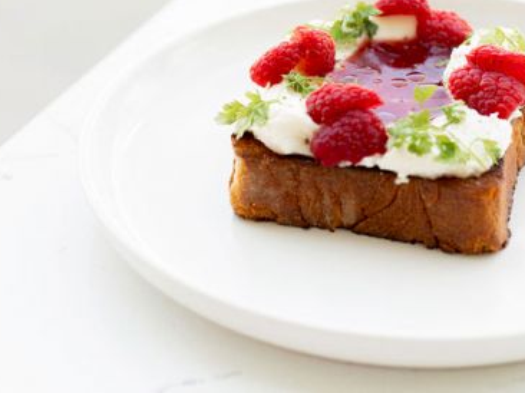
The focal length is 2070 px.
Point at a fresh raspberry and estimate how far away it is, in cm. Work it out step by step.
Position in the image: (349, 138)
Opposite edges: (311, 151), (383, 128)
Apparent size = √((383 - 311)² + (151 - 128)²) = 76 px
Real size ≈ 2.6 cm
Distance = focal length × real size / apparent size = 2070 × 2.6 / 76 = 70.8 cm
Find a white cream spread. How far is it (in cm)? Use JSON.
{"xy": [400, 159], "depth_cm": 72.6}
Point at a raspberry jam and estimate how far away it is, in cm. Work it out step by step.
Position in the image: (396, 75)
Opposite edges: (336, 69), (441, 79)
Apparent size = √((441 - 336)² + (79 - 69)²) = 105 px
Real size ≈ 4.0 cm
Distance = focal length × real size / apparent size = 2070 × 4.0 / 105 = 78.9 cm
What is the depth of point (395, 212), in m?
0.729
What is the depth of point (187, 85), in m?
0.840
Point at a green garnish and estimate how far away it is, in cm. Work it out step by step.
Position in the image: (439, 138)
Opposite edges: (389, 126), (501, 151)
Apparent size = √((501 - 389)² + (151 - 126)²) = 115 px
Real size ≈ 4.0 cm
Distance = focal length × real size / apparent size = 2070 × 4.0 / 115 = 72.0 cm
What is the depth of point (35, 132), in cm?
82.4
